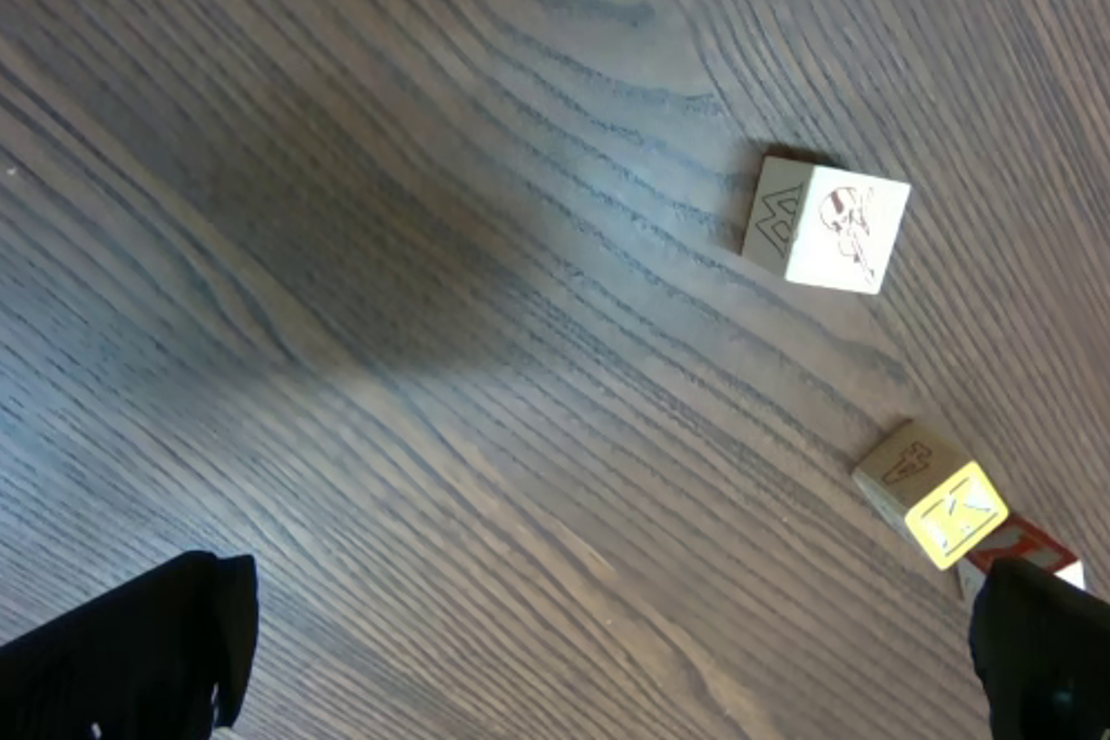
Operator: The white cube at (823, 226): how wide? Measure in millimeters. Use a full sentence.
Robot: Measured across, the white cube at (823, 226) comes to 38 millimetres.
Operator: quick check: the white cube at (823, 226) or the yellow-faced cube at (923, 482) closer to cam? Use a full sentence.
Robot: In the depth comparison of the white cube at (823, 226) and the yellow-faced cube at (923, 482), the closer one is the white cube.
